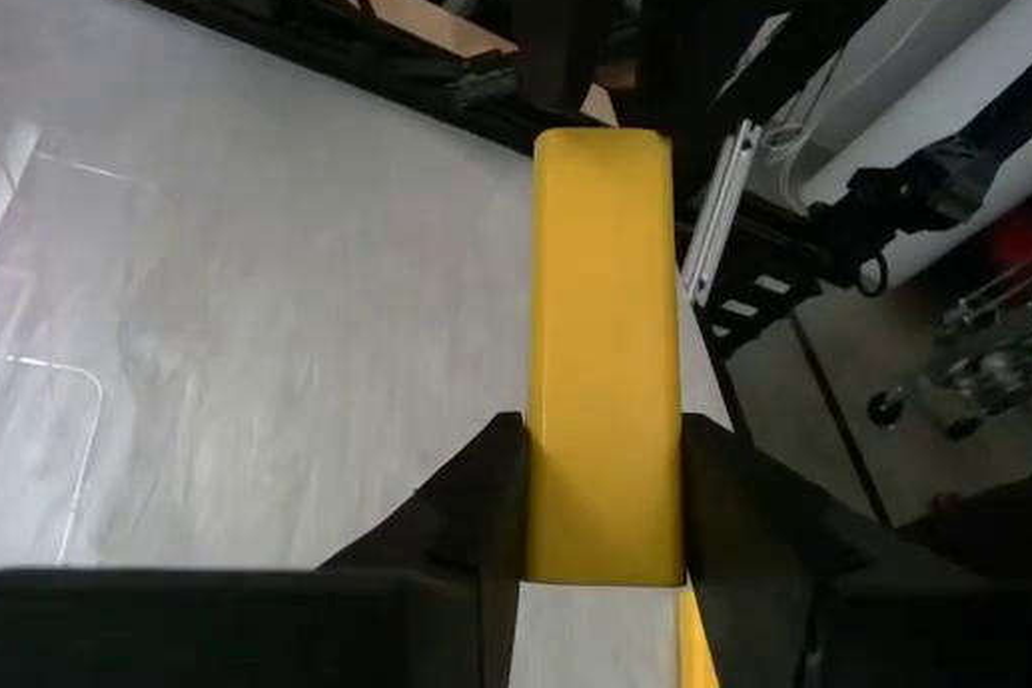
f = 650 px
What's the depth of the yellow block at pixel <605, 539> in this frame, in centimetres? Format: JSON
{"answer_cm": 9.4}
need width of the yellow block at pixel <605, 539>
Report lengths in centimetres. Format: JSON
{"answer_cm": 2.3}
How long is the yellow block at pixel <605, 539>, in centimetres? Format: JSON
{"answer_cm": 7.6}
